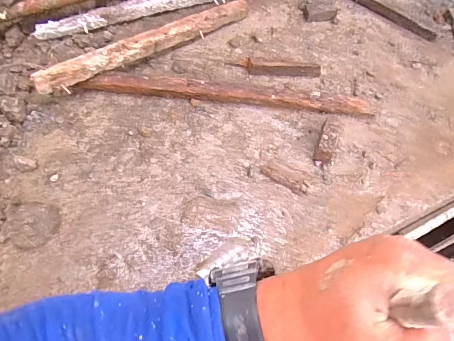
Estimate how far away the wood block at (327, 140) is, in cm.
94.5
